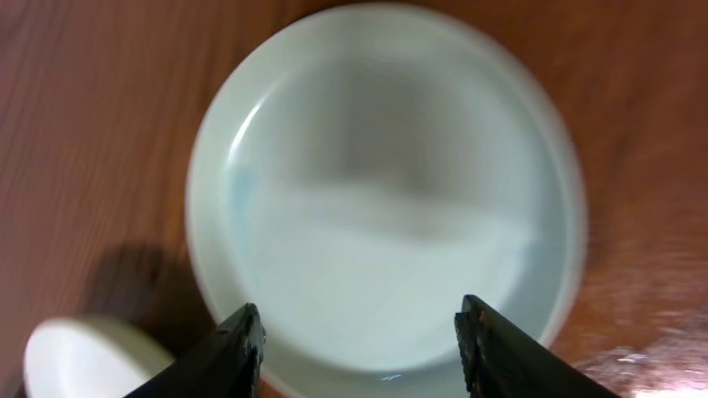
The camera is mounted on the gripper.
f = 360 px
How far apart, point to point, are the spot at pixel column 672, row 101 and the spot at pixel column 604, row 252 in cm? Answer: 5.8
Any idea how far the spot at pixel column 517, row 30 is from the spot at pixel column 199, row 143 in cm? Answer: 15.7
Let me know the depth of the spot at pixel column 155, row 275. [cm] Answer: 24.7
What depth would a depth sensor at the camera report for the spot at pixel column 672, row 101 in cm? Answer: 12.4
Which sits in front relative to the camera, the spot at pixel column 288, row 107 or the spot at pixel column 626, row 348? Answer: spot at pixel column 626, row 348
